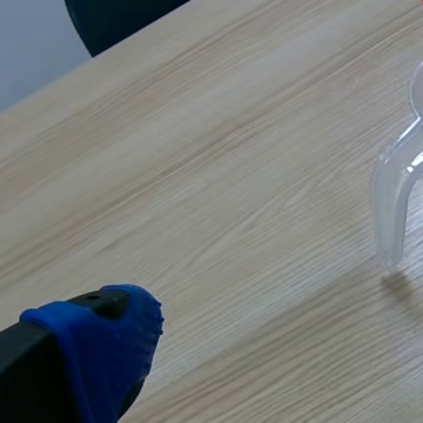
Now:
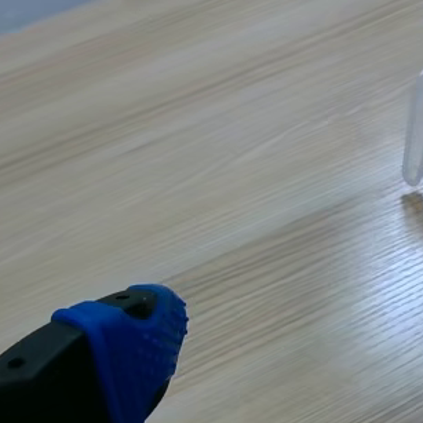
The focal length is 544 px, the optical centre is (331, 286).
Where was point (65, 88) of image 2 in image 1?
[41, 180]
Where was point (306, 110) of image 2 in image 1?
[278, 183]
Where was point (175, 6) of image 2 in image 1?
[144, 69]
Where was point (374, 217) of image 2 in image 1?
[351, 310]
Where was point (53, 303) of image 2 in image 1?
out of view
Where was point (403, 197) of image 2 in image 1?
[382, 283]
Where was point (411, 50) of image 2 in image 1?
[387, 94]
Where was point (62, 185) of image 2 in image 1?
[41, 294]
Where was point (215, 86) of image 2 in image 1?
[185, 162]
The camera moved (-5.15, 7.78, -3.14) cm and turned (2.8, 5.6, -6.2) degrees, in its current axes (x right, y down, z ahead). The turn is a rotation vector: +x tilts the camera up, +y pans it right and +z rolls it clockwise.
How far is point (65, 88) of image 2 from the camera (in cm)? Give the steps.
Same point in image 1: (41, 180)
Lens distortion: small
Corrected for the turn = (41, 180) rotated by (-2.8, -5.6, 6.2) degrees = (-15, 167)
Disparity in x = -15 - 65 = -80 px
Pixels from centre = -15 - 331 = -346 px
Depth = (focal length × move right - pixels from centre × move ahead) / disparity = (544 × (-5.15) - (-346) × (-3.14)) / (-80) = (-2801.6 - 1086.44) / (-80) = -3888.04 / (-80) = 48.6 cm
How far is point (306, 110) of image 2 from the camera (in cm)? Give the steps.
Same point in image 1: (278, 183)
Lens distortion: small
Corrected for the turn = (278, 183) rotated by (-2.8, -5.6, 6.2) degrees = (235, 201)
Disparity in y = 201 - 110 = 91 px
Pixels from centre = 201 - 286 = -85 px
Depth = (focal length × move down - pixels from centre × move ahead) / disparity = (544 × 7.78 - (-85) × (-3.14)) / 91 = (4232.32 - 266.9) / 91 = 3965.42 / 91 = 43.6 cm
